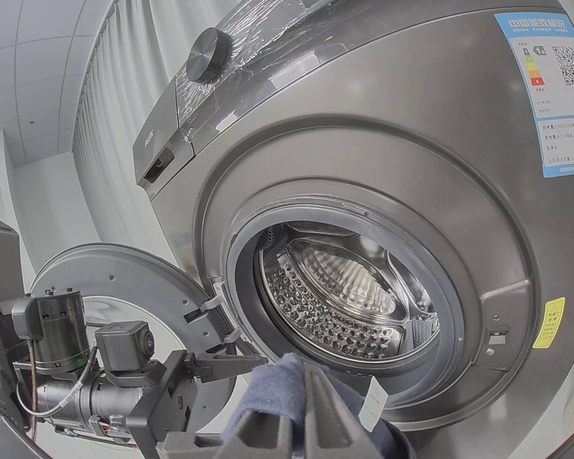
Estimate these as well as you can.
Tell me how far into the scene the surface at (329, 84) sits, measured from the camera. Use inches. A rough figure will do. 6 in
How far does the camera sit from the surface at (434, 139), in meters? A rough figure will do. 0.12 m
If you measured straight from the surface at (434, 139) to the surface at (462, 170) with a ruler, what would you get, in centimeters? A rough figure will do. 3 cm
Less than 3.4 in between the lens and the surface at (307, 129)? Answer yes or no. no
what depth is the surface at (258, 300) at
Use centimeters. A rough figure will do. 37 cm
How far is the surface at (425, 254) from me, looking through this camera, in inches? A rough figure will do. 6 in
